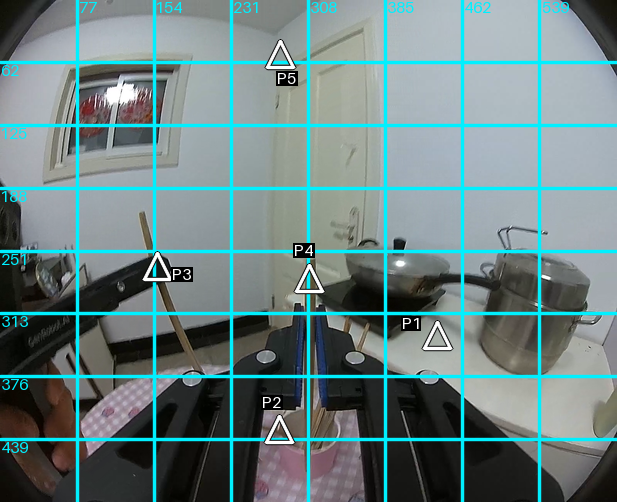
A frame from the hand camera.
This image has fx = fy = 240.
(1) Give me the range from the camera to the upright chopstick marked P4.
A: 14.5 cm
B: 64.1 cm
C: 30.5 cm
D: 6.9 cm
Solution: A: 14.5 cm
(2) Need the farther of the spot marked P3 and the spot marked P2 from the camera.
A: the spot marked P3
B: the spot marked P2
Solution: B: the spot marked P2
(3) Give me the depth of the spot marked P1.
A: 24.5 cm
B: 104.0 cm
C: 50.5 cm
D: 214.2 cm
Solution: C: 50.5 cm
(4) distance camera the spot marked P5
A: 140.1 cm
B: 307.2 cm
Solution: A: 140.1 cm
